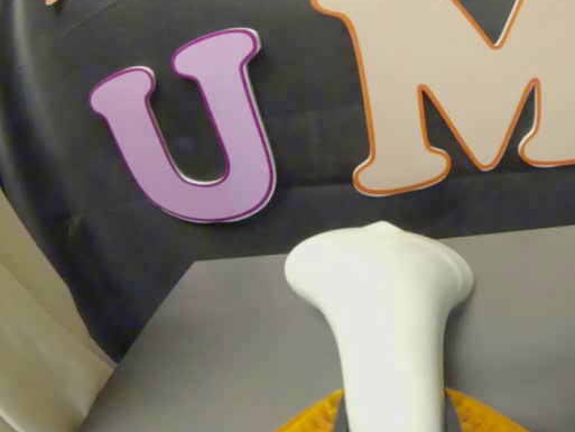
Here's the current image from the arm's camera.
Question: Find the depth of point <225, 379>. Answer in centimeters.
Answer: 24.1 centimeters

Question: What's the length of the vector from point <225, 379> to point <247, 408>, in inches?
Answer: 1.5 inches

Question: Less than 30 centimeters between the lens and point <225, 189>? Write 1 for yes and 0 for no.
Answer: 0

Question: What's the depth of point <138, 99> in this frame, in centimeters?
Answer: 49.0 centimeters

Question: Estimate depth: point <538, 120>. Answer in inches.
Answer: 13.1 inches

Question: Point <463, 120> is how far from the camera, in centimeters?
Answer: 36.5 centimeters

